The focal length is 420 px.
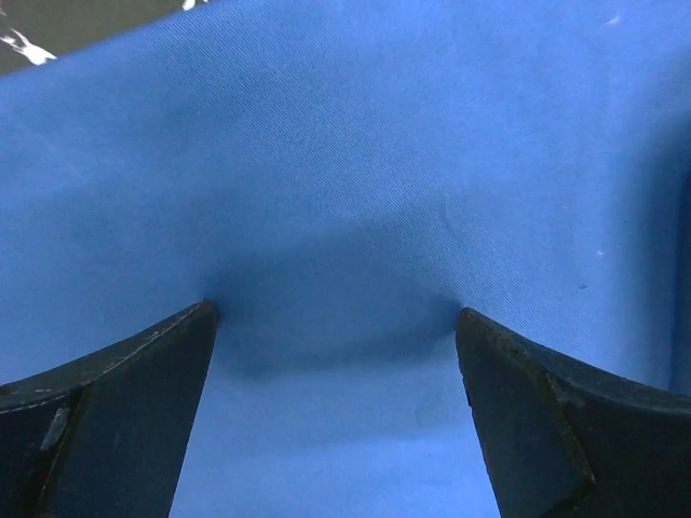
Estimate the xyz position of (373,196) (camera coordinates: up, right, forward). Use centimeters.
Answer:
(2.1, 1.1, 13.6)

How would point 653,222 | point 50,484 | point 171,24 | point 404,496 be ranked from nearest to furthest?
point 50,484 < point 171,24 < point 653,222 < point 404,496

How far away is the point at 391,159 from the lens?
5.17 inches

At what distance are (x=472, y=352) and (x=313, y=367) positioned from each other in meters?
0.06

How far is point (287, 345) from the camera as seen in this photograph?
0.517 ft

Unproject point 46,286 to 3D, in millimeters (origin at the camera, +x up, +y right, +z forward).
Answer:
(-9, -103, 149)

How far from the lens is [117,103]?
0.12 m

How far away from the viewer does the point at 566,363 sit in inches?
3.63

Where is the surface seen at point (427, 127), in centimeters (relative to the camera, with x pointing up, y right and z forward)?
(4.0, 2.7, 12.7)

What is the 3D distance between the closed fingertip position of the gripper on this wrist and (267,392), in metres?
0.04

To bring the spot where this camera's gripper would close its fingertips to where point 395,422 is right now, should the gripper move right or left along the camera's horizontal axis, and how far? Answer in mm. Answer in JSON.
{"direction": "right", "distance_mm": 25}

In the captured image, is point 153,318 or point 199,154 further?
point 153,318

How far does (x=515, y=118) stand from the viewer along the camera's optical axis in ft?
0.41

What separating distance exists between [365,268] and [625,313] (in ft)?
0.32

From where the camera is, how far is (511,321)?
0.503 feet

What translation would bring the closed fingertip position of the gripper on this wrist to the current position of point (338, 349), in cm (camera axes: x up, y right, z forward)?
(-1.4, 0.2, 0.9)

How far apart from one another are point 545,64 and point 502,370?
0.287 ft

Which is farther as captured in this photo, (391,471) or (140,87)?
(391,471)

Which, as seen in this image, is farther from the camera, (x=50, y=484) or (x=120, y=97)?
(x=120, y=97)

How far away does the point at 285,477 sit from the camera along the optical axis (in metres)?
0.18

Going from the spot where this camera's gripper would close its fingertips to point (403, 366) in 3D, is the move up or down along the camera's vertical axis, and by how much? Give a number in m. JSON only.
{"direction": "down", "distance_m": 0.021}

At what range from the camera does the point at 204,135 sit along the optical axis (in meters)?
0.13

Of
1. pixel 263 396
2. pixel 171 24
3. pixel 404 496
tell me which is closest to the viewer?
pixel 171 24

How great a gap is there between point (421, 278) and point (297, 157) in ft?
0.19

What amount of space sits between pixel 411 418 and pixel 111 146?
0.15m

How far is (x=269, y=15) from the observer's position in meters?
0.12

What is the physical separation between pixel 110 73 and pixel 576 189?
0.15m
